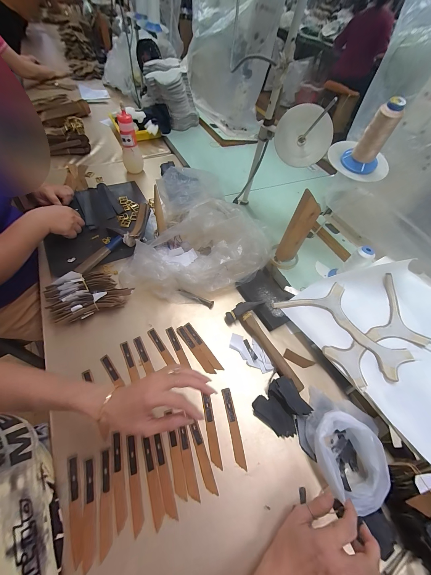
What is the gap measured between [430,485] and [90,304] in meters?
0.664

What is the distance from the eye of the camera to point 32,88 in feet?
3.533

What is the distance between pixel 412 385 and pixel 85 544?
23.27 inches

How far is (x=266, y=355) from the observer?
48.2 centimetres

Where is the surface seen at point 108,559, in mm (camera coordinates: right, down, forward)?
(-145, 370, 300)

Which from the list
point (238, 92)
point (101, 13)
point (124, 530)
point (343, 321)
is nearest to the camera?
point (124, 530)

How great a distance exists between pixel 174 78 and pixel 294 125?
639 mm

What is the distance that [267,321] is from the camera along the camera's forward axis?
1.689 ft

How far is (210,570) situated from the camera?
0.990 feet

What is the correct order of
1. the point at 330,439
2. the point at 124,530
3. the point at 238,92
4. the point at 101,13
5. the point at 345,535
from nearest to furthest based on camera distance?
the point at 345,535 < the point at 124,530 < the point at 330,439 < the point at 238,92 < the point at 101,13

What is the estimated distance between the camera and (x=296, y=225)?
502 mm

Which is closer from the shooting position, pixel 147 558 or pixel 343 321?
pixel 147 558

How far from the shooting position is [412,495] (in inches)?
12.82

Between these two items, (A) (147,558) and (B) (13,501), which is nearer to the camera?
(B) (13,501)

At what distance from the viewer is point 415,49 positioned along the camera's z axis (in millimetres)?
462

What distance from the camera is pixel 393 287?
0.525m

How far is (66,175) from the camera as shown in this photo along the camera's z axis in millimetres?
762

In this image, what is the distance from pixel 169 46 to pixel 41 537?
190.9cm

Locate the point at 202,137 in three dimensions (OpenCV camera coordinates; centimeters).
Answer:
(-5.6, -65.9, 97.0)

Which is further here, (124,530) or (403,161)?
(403,161)

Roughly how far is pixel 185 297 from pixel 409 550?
564 mm

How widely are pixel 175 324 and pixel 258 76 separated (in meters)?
1.024

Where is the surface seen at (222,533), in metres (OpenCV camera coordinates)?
(0.010, 0.364, 0.326)
